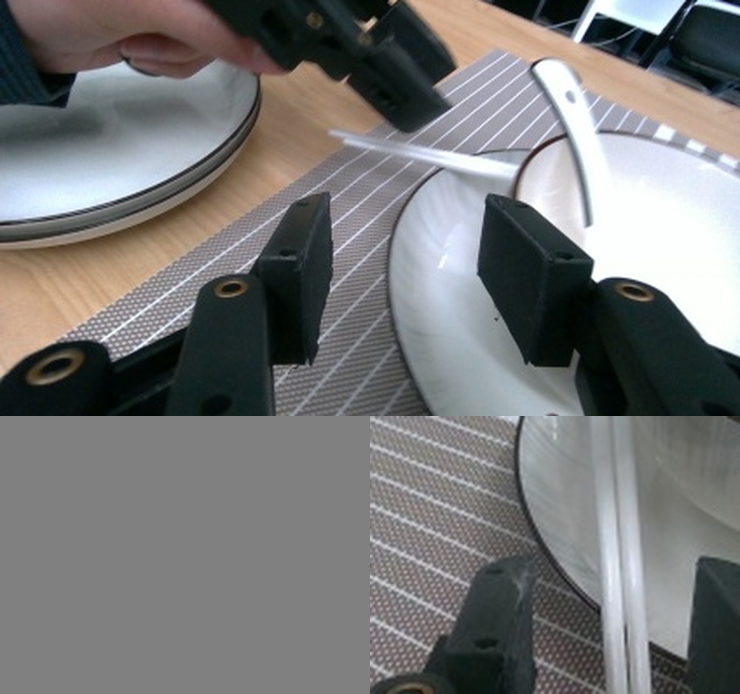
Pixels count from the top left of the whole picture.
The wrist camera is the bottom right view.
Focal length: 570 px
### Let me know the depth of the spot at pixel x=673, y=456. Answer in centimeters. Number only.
14.6

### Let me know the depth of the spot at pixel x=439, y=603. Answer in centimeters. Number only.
18.5

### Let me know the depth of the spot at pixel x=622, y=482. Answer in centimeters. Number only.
14.1

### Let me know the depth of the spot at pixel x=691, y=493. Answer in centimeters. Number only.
15.6

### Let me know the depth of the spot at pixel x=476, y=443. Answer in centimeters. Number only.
23.0

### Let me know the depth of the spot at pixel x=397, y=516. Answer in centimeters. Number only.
20.8

